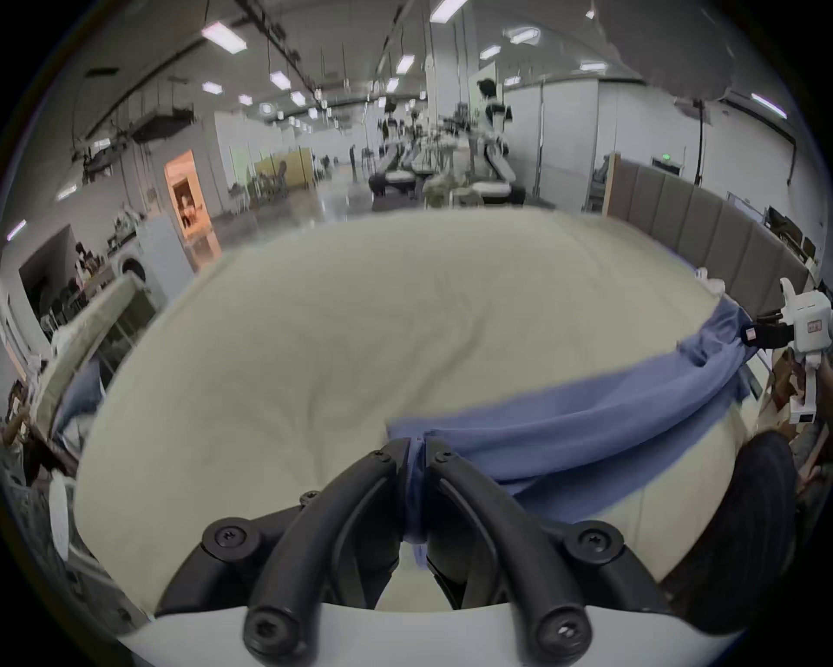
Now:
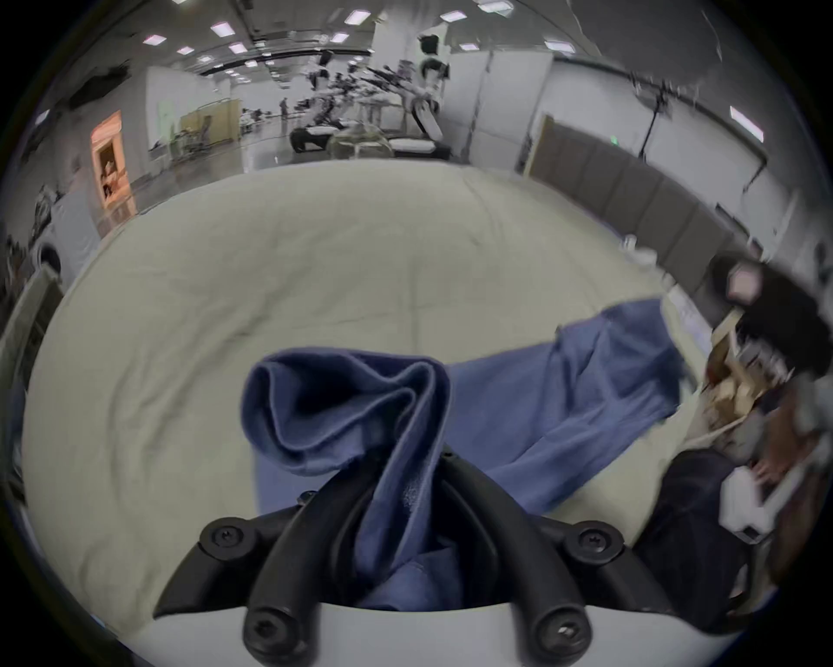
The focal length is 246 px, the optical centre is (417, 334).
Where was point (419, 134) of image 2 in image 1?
[494, 177]
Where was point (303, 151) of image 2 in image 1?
[383, 195]
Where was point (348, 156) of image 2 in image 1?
[441, 204]
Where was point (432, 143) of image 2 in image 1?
[508, 185]
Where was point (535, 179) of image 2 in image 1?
[614, 218]
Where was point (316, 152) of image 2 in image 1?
[397, 196]
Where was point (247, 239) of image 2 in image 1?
[422, 280]
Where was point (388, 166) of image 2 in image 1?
[496, 216]
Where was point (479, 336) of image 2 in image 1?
[621, 357]
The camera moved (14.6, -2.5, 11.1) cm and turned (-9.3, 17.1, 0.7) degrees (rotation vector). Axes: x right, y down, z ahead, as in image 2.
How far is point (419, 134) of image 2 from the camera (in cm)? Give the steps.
Same point in image 1: (494, 177)
Lens distortion: too large to triangulate
Depth by eye ≈ 205.6 cm
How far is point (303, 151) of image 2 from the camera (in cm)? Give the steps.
Same point in image 1: (383, 195)
Lens distortion: too large to triangulate
Depth by eye ≈ 259.2 cm
